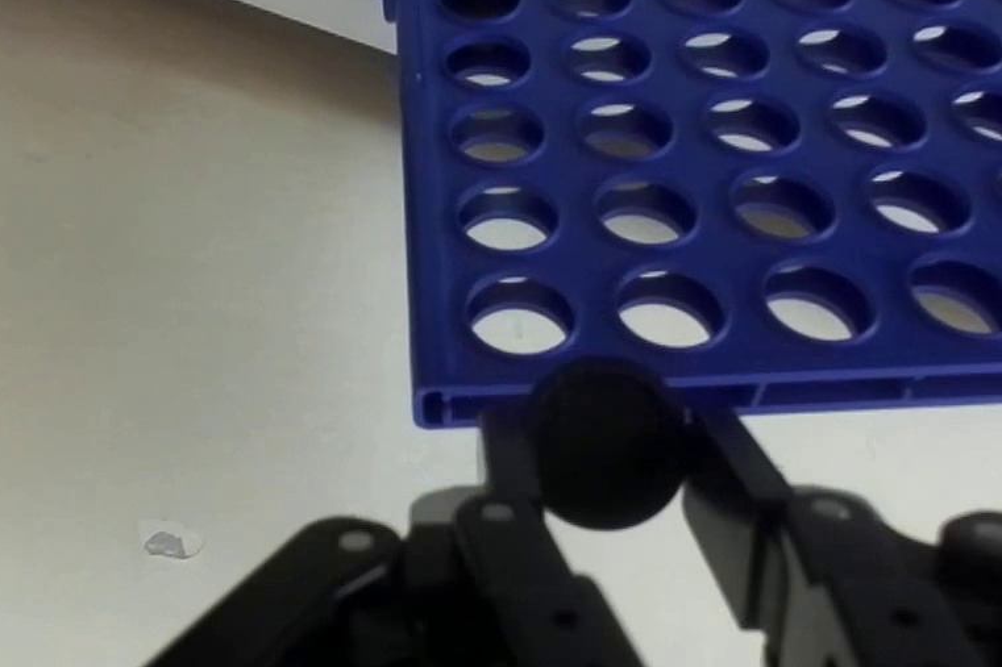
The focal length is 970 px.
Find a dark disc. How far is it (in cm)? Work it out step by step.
Position in the image: (602, 442)
Opposite edges: (543, 379), (660, 510)
Size in the image = √((660 - 543)² + (510 - 379)²) = 176 px
Actual size ≈ 3.1 cm
Depth = focal length · actual size / size in the image = 970 · 3.1 / 176 = 17.1 cm
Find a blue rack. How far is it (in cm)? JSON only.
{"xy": [834, 161], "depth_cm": 24.2}
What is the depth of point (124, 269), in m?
0.356
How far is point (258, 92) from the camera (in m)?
0.433
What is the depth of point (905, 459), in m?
0.509
